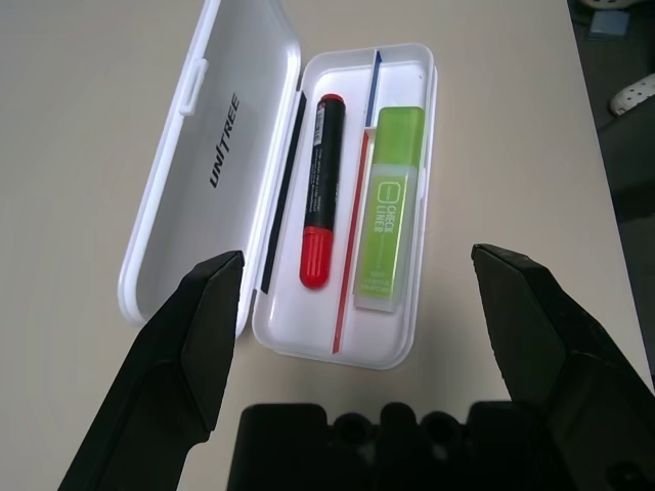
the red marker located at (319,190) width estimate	17mm
